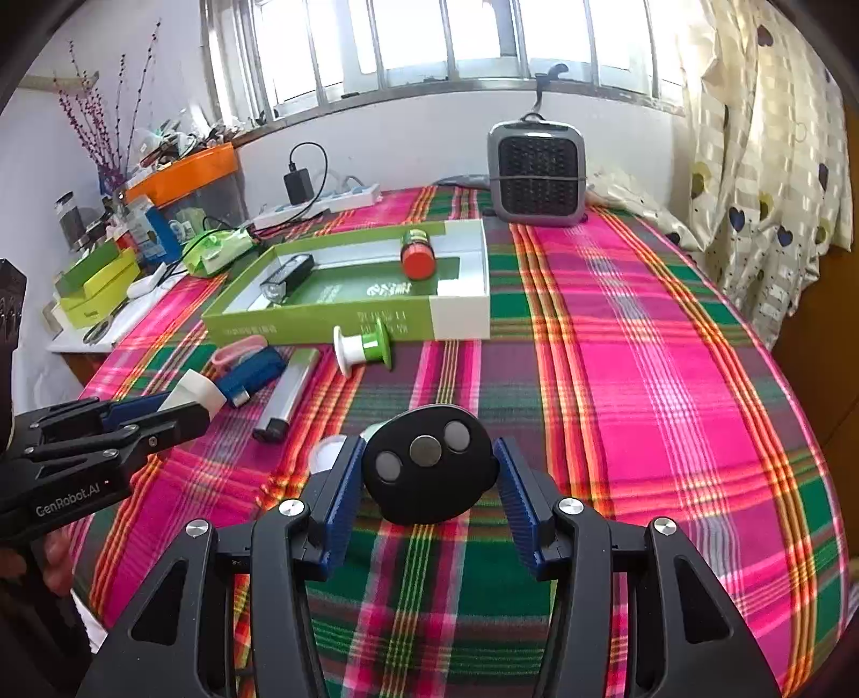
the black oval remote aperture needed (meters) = 0.05
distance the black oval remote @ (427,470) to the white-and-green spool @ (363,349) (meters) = 0.11
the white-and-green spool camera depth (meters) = 0.20
